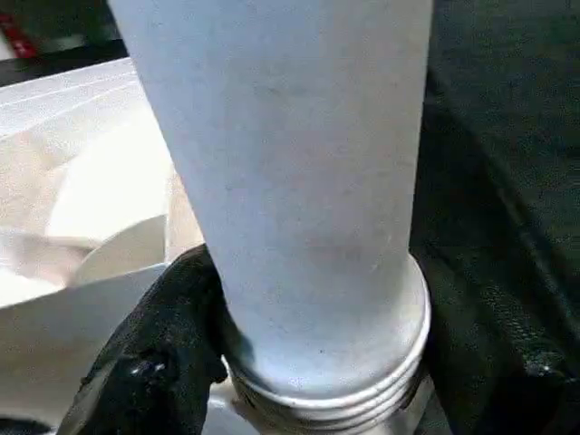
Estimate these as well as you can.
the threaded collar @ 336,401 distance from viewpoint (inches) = 3.0
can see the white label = no
